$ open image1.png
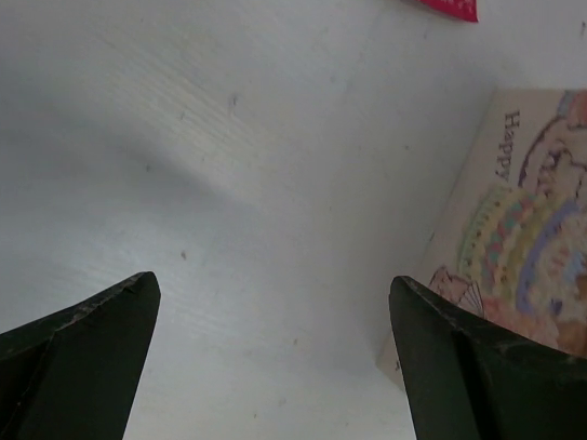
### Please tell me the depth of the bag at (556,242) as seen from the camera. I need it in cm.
22.3

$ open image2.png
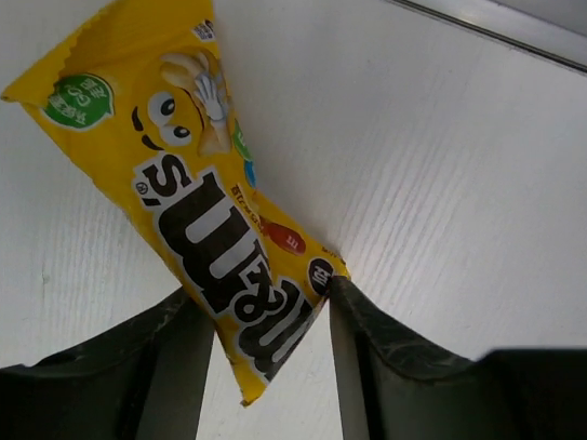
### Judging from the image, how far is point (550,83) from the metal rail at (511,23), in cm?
2.6

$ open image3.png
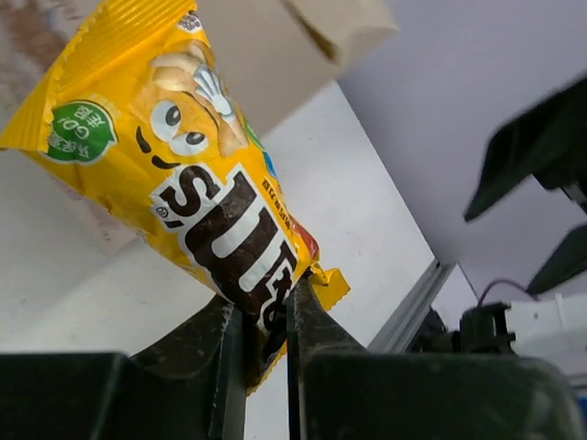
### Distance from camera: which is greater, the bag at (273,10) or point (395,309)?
point (395,309)

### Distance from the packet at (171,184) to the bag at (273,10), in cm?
13.0

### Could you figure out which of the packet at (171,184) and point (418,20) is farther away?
point (418,20)

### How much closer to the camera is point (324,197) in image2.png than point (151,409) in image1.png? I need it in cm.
7.3

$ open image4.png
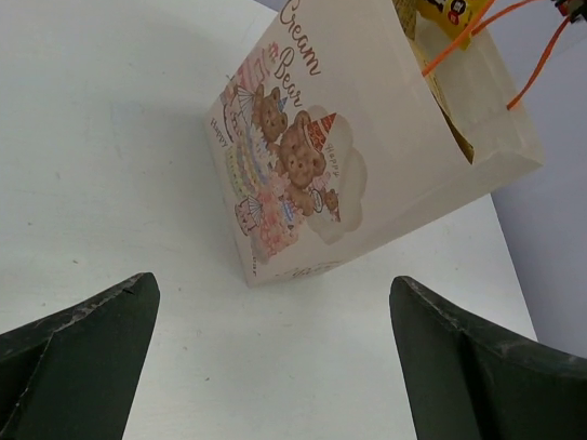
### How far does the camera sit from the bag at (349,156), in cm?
31.3

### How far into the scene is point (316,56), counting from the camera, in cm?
33.9

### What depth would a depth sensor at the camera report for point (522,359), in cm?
7.4

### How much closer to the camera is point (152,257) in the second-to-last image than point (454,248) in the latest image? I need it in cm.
31.0

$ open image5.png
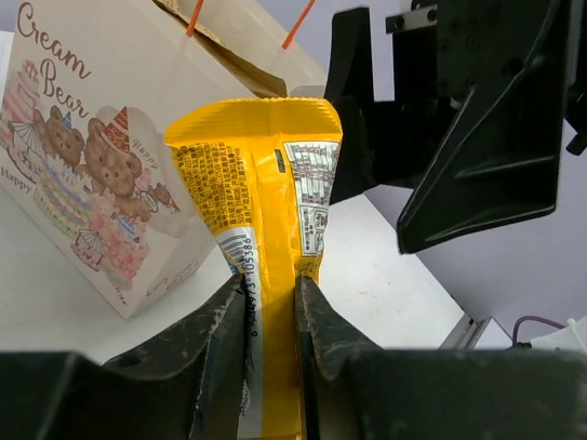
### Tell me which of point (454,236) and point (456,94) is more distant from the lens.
point (456,94)

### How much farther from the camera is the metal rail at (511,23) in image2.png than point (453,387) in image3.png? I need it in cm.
11.2

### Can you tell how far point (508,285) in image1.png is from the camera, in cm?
23.8

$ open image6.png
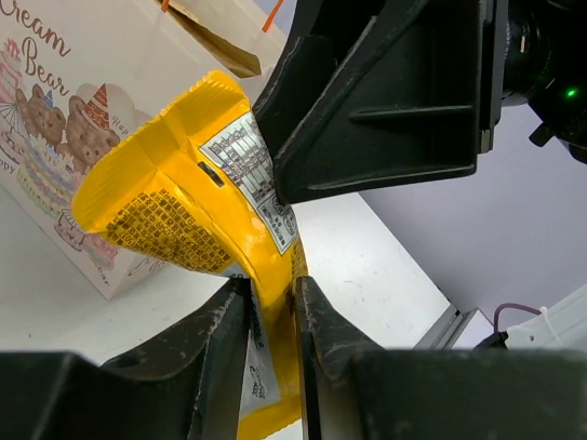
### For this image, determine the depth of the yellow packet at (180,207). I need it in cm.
12.0

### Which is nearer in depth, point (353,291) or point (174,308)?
point (174,308)

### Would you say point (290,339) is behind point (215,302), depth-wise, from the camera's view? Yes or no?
Yes

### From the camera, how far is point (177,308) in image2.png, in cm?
10.7

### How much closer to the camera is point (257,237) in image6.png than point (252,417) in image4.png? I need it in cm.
26.0

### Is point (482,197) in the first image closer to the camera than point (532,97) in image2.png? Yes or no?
No

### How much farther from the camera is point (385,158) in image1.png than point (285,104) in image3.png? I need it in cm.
4.2

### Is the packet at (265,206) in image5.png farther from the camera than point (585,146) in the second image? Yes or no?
No

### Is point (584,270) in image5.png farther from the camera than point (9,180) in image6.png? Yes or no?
Yes

